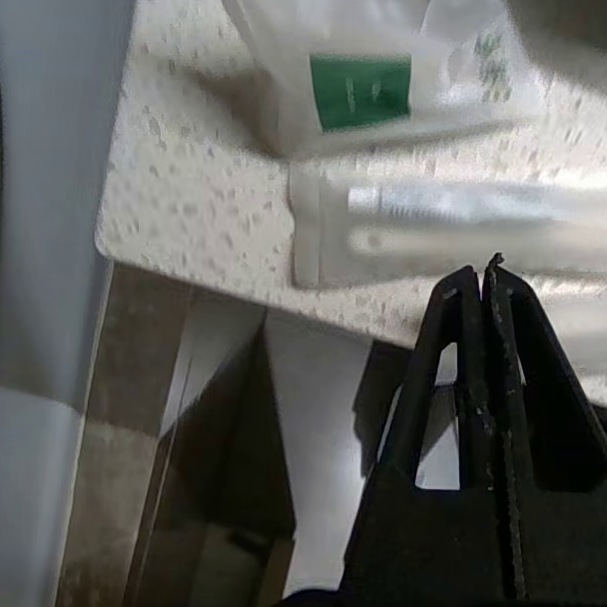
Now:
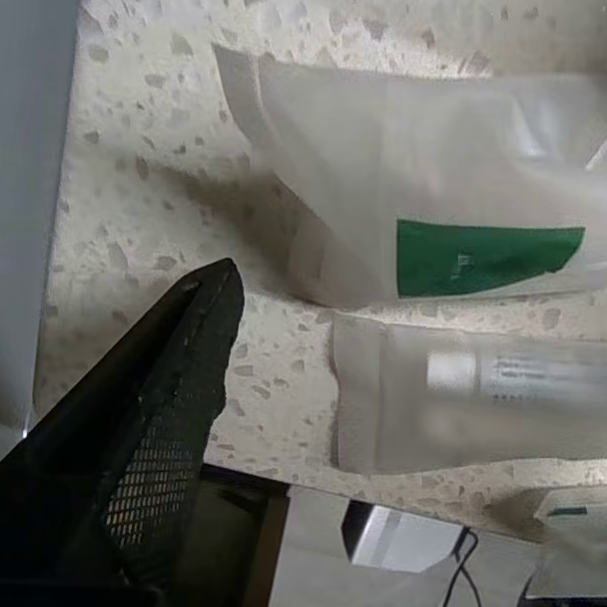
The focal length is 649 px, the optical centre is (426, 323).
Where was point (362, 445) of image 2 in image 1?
[310, 263]
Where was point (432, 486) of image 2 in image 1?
[363, 304]
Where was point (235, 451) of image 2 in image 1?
[226, 276]
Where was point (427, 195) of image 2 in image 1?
[323, 40]
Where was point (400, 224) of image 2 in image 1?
[311, 57]
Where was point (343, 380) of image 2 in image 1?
[297, 215]
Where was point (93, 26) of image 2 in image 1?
out of view
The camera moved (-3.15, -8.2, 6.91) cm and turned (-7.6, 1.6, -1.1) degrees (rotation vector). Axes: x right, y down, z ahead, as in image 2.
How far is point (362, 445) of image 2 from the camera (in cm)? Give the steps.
Match in image 1: (310, 263)
Lens distortion: small
Without the rotation = (310, 263) rotated by (7.6, -1.6, 1.1) degrees = (290, 172)
Shift in y = 172 − 445 = -273 px
Pixels from centre = 172 − 323 = -151 px
Depth = (focal length × move down − pixels from centre × move ahead) / shift = (649 × (-8.2) − (-151) × 6.91) / (-273) = (-5321.8 − (-1043.41)) / (-273) = -4278.39 / (-273) = 15.7 cm
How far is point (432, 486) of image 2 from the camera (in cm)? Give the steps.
Match in image 1: (363, 304)
Lens distortion: small
Without the rotation = (363, 304) rotated by (7.6, -1.6, 1.1) degrees = (345, 215)
Shift in y = 215 − 486 = -271 px
Pixels from centre = 215 − 323 = -108 px
Depth = (focal length × move down − pixels from centre × move ahead) / shift = (649 × (-8.2) − (-108) × 6.91) / (-271) = (-5321.8 − (-746.28)) / (-271) = -4575.52 / (-271) = 16.9 cm
